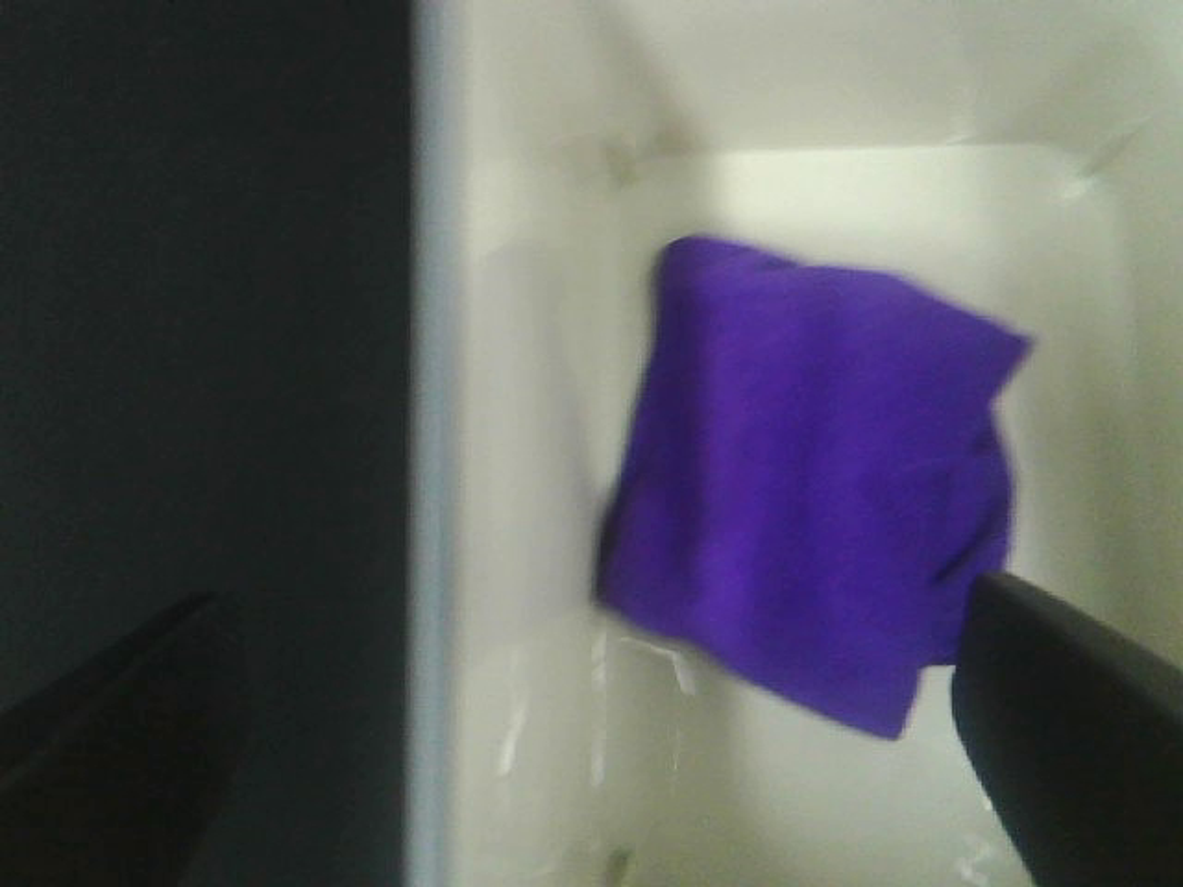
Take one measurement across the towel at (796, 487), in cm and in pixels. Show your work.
Physical size: about 14.9 cm
Edges: (626, 451), (1009, 532)
Apparent size = sqrt((1009 - 626)^2 + (532 - 451)^2) = 391 px
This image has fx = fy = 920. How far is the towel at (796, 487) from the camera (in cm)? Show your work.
Distance from the camera = focal length * physical size / apparent size = 920 * 14.9 / 391 = 35.1 cm
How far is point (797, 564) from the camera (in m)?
0.347
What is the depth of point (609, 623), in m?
0.380
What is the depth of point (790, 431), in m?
0.352
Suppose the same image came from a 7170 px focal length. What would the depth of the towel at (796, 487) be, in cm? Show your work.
Distance from the camera = focal length * physical size / apparent size = 7170 * 14.9 / 391 = 273.2 cm
